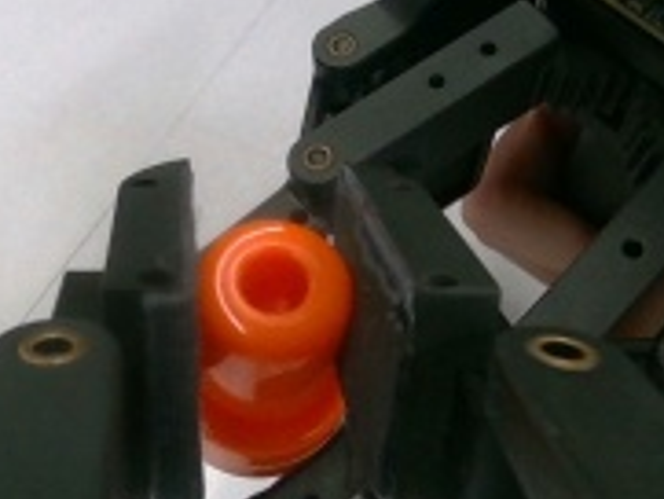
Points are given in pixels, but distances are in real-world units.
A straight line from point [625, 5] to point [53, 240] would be 161 mm long.
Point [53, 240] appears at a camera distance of 227 mm.
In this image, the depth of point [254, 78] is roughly 307 mm.
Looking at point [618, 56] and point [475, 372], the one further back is point [618, 56].
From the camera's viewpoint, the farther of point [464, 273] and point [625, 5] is point [625, 5].
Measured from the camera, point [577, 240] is 185 mm away.
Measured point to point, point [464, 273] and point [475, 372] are 10 mm apart.
